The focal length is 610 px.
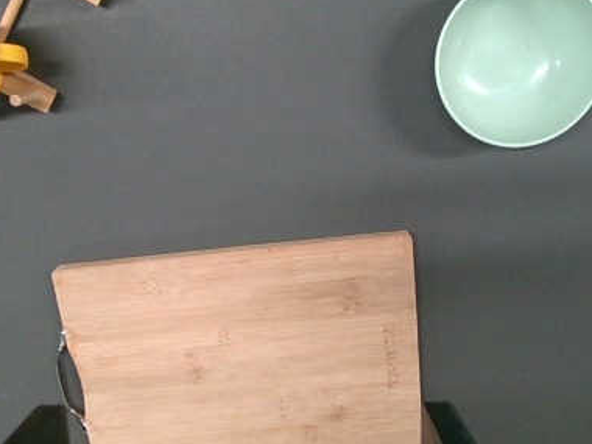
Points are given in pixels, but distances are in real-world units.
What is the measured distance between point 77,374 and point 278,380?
0.198 meters

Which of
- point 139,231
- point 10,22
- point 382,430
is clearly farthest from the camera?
point 382,430

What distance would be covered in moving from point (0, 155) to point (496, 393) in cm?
52.2

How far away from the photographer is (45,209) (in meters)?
0.546

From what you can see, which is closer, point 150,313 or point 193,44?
point 193,44

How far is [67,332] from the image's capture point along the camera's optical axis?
0.565 m

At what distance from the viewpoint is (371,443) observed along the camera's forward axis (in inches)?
23.83

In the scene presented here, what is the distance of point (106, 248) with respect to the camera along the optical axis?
558 millimetres

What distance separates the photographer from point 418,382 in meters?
0.587

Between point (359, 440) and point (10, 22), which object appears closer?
point (10, 22)

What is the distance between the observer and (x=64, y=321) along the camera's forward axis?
562mm

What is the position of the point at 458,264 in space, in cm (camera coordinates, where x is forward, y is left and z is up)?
(56.7, -15.2, -3.9)

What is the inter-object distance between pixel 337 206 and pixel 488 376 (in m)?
0.230

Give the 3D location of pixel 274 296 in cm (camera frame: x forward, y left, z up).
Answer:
(55.7, 2.0, -6.9)

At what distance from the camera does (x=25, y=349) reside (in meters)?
0.584

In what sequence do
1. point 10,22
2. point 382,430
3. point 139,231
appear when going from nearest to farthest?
point 10,22 → point 139,231 → point 382,430

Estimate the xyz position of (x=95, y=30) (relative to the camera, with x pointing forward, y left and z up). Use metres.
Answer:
(0.505, 0.170, 0.162)

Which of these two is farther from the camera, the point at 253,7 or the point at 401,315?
the point at 401,315

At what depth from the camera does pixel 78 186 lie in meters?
0.541

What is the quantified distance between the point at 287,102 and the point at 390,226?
147 millimetres

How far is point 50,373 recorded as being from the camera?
0.591 metres

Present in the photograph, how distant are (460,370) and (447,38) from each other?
31.7 cm

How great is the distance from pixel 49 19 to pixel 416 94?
0.320 m
